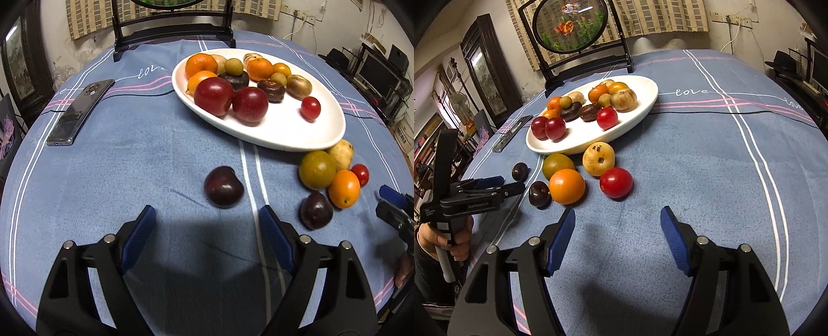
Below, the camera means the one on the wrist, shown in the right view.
**So which is further, the red tomato @ column 615, row 182 or the pale yellow fruit @ column 597, row 158?**
The pale yellow fruit

**Set the gripper width for the red tomato @ column 615, row 182: how wide is it, in meters?**
Around 0.030 m

